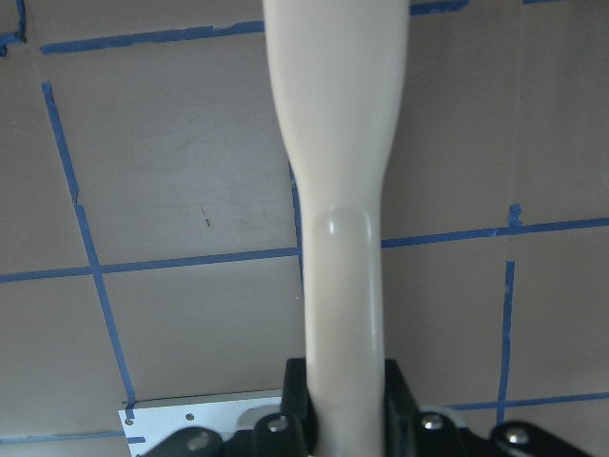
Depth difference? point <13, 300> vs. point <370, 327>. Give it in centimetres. Roughly 39.7 centimeters
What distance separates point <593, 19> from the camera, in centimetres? Roughly 42.7 centimeters
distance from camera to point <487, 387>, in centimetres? Roughly 57.2 centimeters
